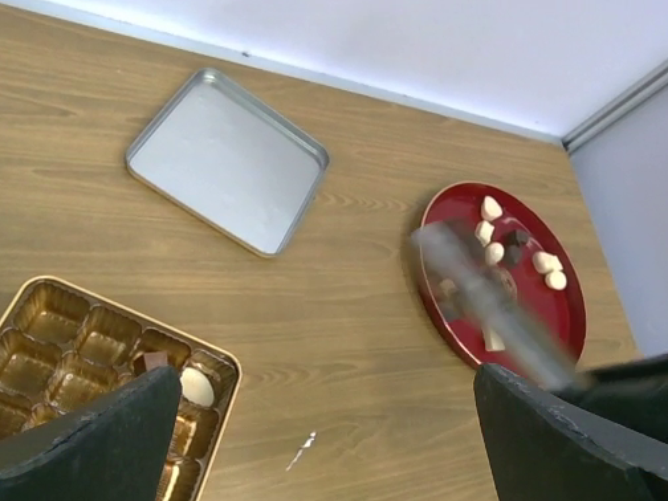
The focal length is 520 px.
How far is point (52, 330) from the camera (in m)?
0.42
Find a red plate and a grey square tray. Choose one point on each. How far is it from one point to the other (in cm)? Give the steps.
Red plate: at (559, 310), depth ≈ 75.6 cm
Grey square tray: at (218, 151), depth ≈ 57.3 cm
Difference in the image plane ≈ 49.3 cm
Depth difference = 75.6 - 57.3 = 18.3 cm
Straight-line distance = √(difference in the image plane² + depth difference²) = √(49.3² + 18.3²) = 52.6 cm
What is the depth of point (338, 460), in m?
0.51
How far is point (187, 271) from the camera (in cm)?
50.5
